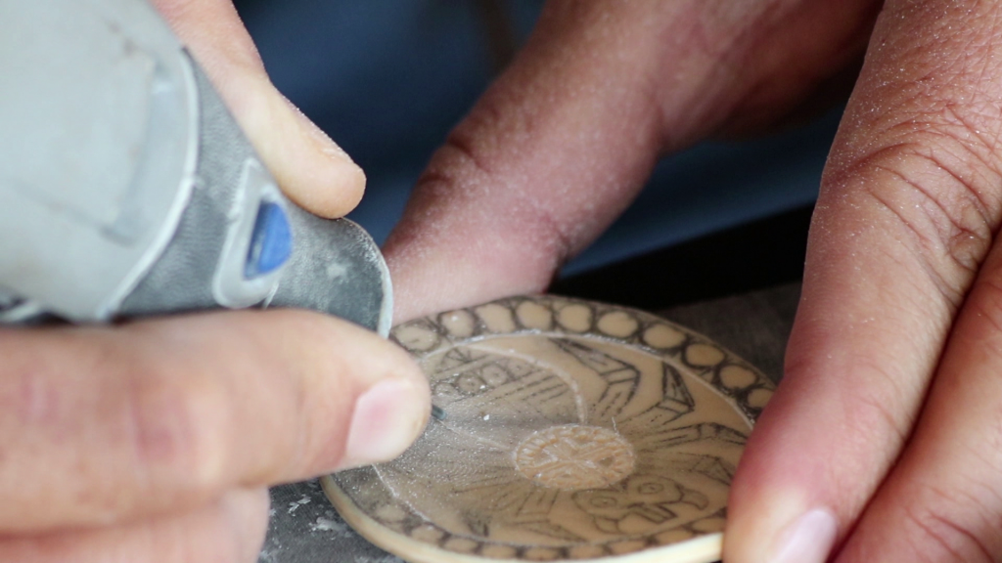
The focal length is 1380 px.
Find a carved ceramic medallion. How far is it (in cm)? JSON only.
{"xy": [561, 438], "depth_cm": 22.8}
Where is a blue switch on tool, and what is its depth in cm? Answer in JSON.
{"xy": [268, 241], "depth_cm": 18.2}
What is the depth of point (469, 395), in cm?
24.1
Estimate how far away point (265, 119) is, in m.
0.200
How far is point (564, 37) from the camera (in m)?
0.299
